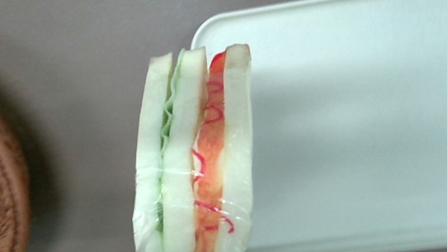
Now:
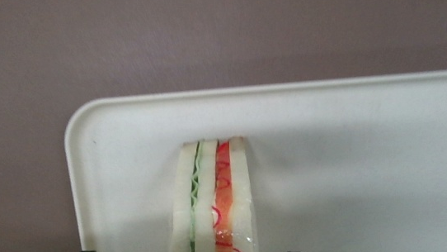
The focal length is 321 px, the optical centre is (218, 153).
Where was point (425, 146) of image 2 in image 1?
out of view
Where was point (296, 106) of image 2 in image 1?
[378, 8]
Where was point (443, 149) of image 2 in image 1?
out of view
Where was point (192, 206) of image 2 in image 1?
moved
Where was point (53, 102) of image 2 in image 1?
[174, 22]
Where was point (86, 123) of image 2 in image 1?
[204, 37]
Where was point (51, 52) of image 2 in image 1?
out of view
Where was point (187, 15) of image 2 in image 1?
out of view
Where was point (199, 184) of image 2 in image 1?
moved
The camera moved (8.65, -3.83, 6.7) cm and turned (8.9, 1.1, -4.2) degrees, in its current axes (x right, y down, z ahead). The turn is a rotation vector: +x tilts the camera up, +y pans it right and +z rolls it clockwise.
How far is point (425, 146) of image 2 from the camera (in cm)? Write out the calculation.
Match in image 1: out of view, so can't triangulate
Depth by eye ~ 23.5 cm
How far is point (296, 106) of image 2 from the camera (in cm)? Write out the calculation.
Match in image 1: (378, 8)
Lens distortion: small
With the camera's turn undone = (378, 8) rotated by (-8.9, -1.1, 4.2) degrees = (370, 76)
Parallax in x = 370 - 296 = 74 px
Pixels from centre = 370 - 218 = 152 px
Depth = (focal length * move right - pixels from centre * move ahead) / parallax = (321 * 8.65 - 152 * 6.7) / 74 = (2776.65 - 1018.4) / 74 = 1758.25 / 74 = 23.8 cm
